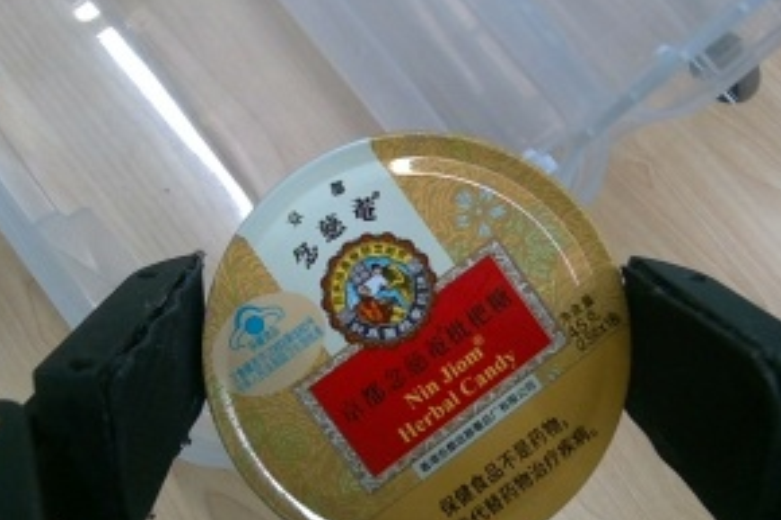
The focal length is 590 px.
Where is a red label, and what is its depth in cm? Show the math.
Position in the image: (402, 389)
Edge pixels: (342, 432), (522, 298)
Size in pixels = √((522 − 342)² + (432 − 298)²) = 224 px
Real size ≈ 3.3 cm
Distance = focal length × real size / size in pixels = 590 × 3.3 / 224 = 8.7 cm
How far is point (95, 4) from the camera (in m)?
0.299
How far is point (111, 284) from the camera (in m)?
0.268
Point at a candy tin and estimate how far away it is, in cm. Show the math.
Position in the image: (418, 340)
Edge pixels: (206, 348), (628, 348)
Size in pixels = 628 − 206 = 422 px
Real size ≈ 6.3 cm
Distance = focal length × real size / size in pixels = 590 × 6.3 / 422 = 8.8 cm
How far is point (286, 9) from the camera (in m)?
0.310
